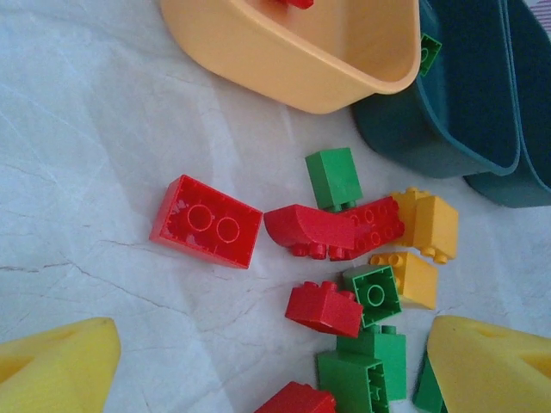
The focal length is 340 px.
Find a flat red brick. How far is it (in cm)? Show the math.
Pixel: (207, 221)
Opposite edges: (161, 205), (256, 239)
Apparent span = sqrt((256 - 161)^2 + (239 - 205)^2) = 101 px
Real span ≈ 5.0 cm
Distance = focal length * real span / apparent span = 340 * 5.0 / 101 = 16.8 cm
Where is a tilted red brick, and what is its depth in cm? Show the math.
Pixel: (323, 308)
Opposite edges: (289, 297), (361, 316)
Apparent span = sqrt((361 - 289)^2 + (316 - 297)^2) = 74 px
Real span ≈ 4.3 cm
Distance = focal length * real span / apparent span = 340 * 4.3 / 74 = 19.8 cm
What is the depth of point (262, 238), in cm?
20.6
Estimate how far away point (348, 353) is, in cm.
21.1
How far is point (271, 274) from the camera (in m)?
0.206
